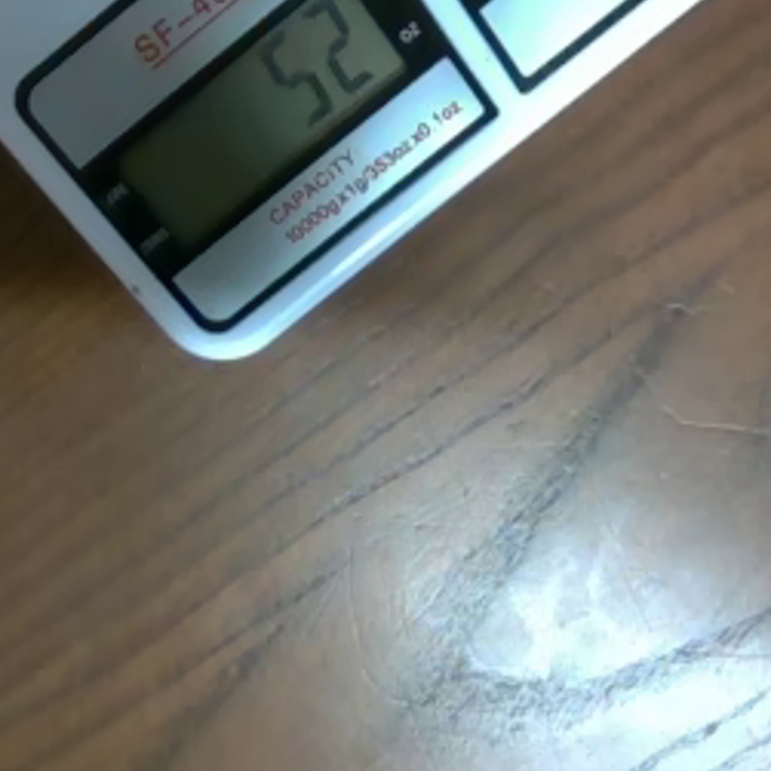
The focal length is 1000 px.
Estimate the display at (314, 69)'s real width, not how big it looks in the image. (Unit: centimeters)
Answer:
Around 2.0 centimeters
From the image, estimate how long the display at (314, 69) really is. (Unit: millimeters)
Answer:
Around 52 millimeters
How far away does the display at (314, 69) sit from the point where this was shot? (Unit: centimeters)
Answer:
Around 17.9 centimeters
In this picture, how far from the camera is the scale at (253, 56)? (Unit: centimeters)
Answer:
Around 17.6 centimeters
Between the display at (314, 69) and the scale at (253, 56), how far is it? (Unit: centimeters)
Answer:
Around 1.1 centimeters
